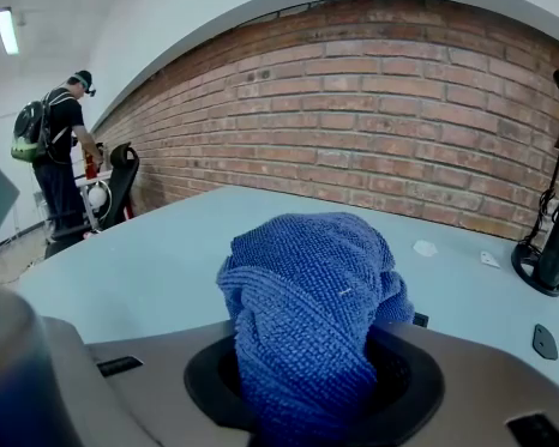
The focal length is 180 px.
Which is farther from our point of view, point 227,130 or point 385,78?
point 227,130

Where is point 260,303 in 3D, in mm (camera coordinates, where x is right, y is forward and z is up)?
(-9, 74, -34)

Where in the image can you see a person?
[56, 157]

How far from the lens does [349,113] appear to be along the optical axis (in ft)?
1.51

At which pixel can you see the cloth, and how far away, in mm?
[310,297], 68 mm

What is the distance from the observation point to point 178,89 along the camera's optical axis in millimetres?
860

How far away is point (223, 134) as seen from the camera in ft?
2.54

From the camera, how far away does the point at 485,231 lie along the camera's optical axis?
33.2 cm

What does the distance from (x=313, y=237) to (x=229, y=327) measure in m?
0.06

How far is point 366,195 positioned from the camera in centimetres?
52.5

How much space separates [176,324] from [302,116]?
62.5 cm

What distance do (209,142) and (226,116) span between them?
6.59 inches

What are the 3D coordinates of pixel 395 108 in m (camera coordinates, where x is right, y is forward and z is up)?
(0.309, 0.383, 0.328)

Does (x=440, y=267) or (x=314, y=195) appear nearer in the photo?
(x=440, y=267)

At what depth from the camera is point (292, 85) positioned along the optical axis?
0.53 metres

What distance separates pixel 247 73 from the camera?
0.60 metres

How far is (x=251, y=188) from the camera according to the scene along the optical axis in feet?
2.53

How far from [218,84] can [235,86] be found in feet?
0.38

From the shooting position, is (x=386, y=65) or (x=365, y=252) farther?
(x=386, y=65)
